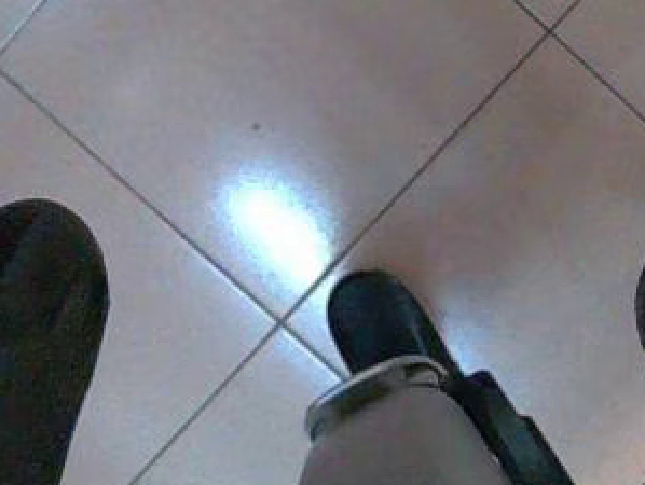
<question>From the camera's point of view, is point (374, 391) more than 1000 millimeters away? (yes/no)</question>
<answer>no</answer>
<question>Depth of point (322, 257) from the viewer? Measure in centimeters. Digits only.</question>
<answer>65.6</answer>
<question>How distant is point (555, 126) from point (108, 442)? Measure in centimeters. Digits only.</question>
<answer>41.9</answer>
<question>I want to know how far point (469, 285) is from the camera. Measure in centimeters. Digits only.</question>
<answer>65.7</answer>
